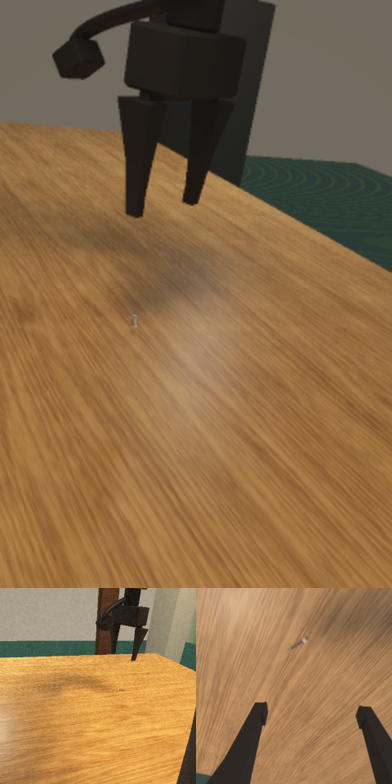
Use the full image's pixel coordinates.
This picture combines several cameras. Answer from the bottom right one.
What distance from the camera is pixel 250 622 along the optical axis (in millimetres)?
212

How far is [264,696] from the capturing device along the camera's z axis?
0.938 ft

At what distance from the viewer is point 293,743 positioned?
0.367 metres

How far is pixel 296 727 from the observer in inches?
13.11

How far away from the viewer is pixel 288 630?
0.708ft

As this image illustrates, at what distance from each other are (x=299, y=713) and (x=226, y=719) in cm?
13.7

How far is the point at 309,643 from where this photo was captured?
0.739 ft

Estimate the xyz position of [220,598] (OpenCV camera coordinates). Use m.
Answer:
(-0.082, -0.098, 0.197)

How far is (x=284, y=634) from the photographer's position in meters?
0.219

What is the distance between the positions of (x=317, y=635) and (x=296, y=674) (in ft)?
0.216

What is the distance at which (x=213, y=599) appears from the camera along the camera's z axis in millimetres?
198

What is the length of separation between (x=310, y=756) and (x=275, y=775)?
128 mm

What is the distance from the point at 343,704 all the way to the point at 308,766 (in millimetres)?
220

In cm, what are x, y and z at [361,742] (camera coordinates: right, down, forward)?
(14.1, 11.8, 35.7)

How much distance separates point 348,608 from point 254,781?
0.483 meters

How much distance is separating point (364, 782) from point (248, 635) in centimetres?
48.1

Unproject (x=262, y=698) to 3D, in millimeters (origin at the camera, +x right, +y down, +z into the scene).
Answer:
(-52, 20, 288)

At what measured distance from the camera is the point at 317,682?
265mm
